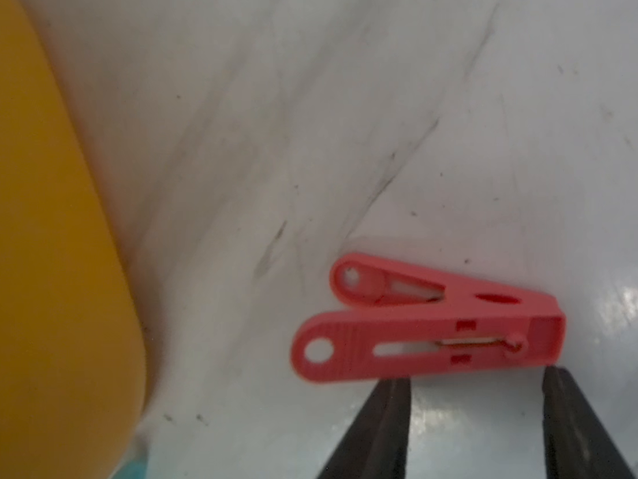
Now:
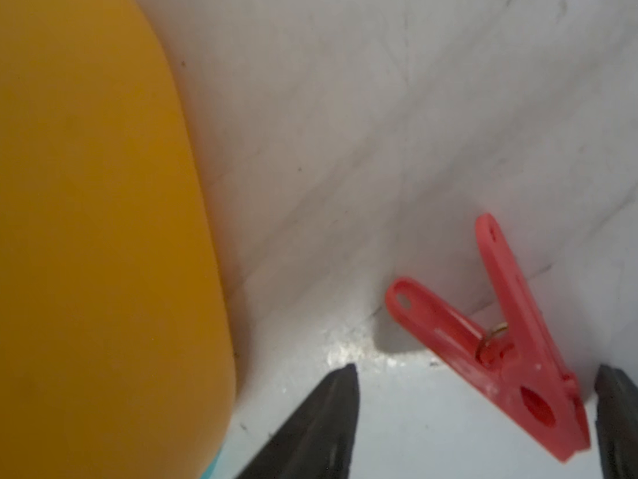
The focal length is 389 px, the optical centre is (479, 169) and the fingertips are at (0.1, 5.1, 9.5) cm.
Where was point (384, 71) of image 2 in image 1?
out of view
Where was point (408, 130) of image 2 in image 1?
[274, 25]
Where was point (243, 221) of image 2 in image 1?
[131, 170]
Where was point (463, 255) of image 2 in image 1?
[353, 138]
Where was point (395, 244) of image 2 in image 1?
[285, 147]
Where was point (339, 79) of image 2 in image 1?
out of view
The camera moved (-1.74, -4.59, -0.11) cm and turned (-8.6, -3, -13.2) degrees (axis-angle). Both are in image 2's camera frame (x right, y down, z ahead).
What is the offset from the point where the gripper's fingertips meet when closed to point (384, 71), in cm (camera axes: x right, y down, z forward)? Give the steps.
Same point in image 1: out of view, so can't triangulate
Depth ≈ 8.6 cm
Right of the camera ≈ -2.1 cm
Down from the camera ≈ -2.0 cm
Offset = (right, down, depth) − fingertips = (-2.1, -2.0, 8.6) − (0.1, 5.1, 9.5) = (-2.2, -7.1, -0.9) cm
Would the fingertips close on that exact spot? no
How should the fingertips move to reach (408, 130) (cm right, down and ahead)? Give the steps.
Same point in image 1: (274, 25)
Lens distortion: small
With the camera's turn undone = (274, 25) rotated by (8.6, 3, 13.2) degrees = (331, -85)
Disparity in y = -85 − 130 = -215 px
Pixels from centre = -85 − 169 = -254 px
Depth = (focal length × move down − pixels from centre × move ahead) ÷ disparity = (389 × (-4.59) − (-254) × (-0.11)) ÷ (-215) = (-1785.51 − 27.94) ÷ (-215) = -1813.45 ÷ (-215) = 8.4 cm
Right of the camera = (x − centre x) × depth ÷ focal length = (408 − 479) × 8.4 ÷ 389 = -1.5 cm
Down from the camera = (y − centre y) × depth ÷ focal length = (130 − 169) × 8.4 ÷ 389 = -0.8 cm
Offset = (right, down, depth) − fingertips = (-1.5, -0.8, 8.4) − (0.1, 5.1, 9.5) = (-1.6, -5.9, -1.1) cm
Would the fingertips close on that exact spot? no
